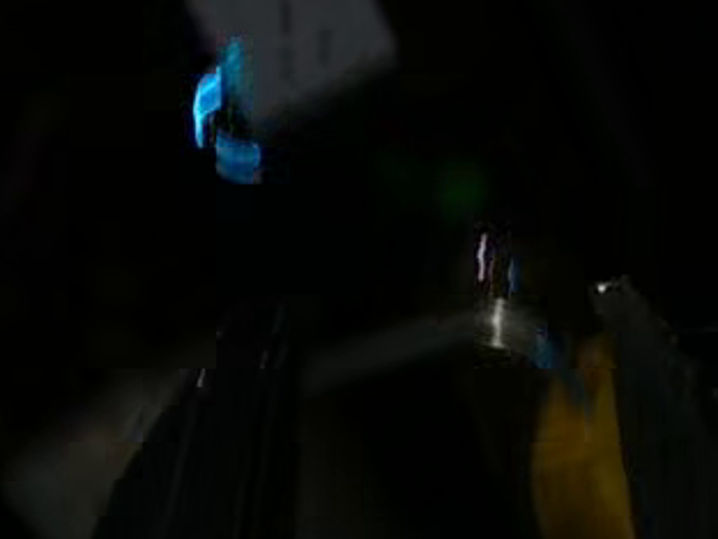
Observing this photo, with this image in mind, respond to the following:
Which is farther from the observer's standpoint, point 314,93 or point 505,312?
point 314,93

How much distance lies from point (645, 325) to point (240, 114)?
353mm

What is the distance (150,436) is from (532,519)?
1.198 ft

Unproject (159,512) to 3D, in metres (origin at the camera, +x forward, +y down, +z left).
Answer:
(0.075, 0.019, 0.016)

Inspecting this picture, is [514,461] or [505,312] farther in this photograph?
[514,461]

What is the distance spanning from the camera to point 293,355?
94mm

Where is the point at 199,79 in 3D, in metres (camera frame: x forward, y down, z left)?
(0.423, -0.088, 0.074)

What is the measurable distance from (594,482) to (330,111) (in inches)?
8.06

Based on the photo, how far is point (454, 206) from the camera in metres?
0.39

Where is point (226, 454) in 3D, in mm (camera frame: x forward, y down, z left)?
(79, 15, 11)

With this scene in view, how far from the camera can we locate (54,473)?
0.32 metres

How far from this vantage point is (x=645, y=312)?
0.10m

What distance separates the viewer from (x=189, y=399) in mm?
85

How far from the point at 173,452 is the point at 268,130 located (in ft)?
1.18

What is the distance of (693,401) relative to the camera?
3.23 inches

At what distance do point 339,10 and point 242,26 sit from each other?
4.6 centimetres

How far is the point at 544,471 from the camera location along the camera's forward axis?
1.363ft

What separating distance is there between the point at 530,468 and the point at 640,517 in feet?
1.08

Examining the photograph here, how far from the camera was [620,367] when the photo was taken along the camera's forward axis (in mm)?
102

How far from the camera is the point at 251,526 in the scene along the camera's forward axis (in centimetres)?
7.5
